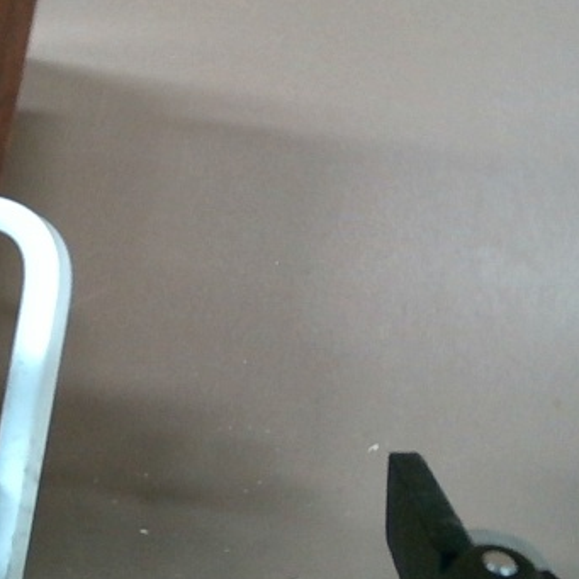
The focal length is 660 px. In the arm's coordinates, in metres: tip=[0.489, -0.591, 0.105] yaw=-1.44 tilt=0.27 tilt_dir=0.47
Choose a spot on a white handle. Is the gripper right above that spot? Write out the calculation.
White handle: pixel (46, 282)
Going straight down, the gripper lands at: (236, 430)
Gap right in the picture ≈ -0.028 m
Gap up in the picture ≈ 0.049 m
Picture right, in the arm's axes = (cos(yaw), sin(yaw)) = (cos(-1.44), sin(-1.44)) = (0.130, -0.991)
Picture up, in the arm's axes = (-sin(yaw), cos(yaw)) = (0.991, 0.130)
Move = gap right · picture right + gap up · picture up = -0.028 · (0.130, -0.991) + 0.049 · (0.991, 0.130) = (0.045, 0.034) m
Goal = tip + move = (0.489, -0.591) + (0.045, 0.034) = (0.534, -0.557) m
Length of the move = √(0.045² + 0.034²) = 0.056 m
Lined up (within 0.02 m)? 0.056 ≥ 0.02, so no
